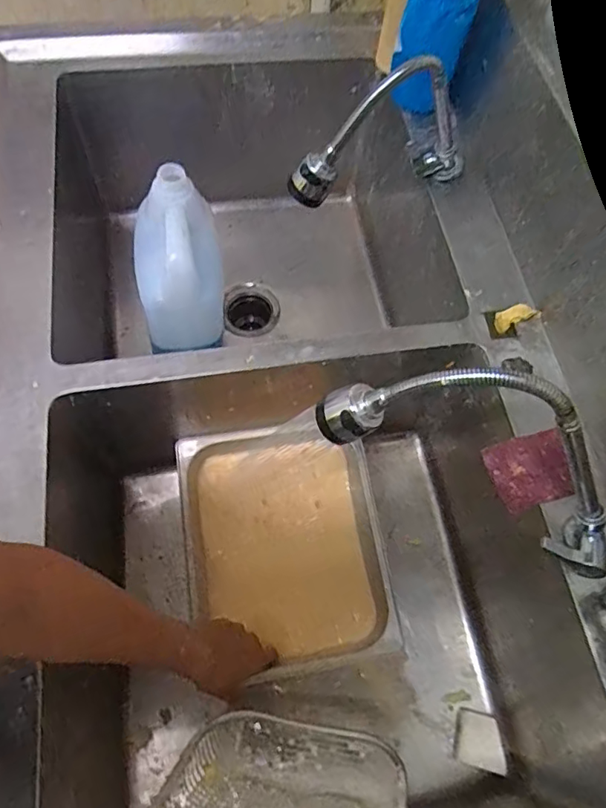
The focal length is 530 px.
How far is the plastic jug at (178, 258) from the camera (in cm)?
72.6
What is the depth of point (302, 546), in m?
0.719
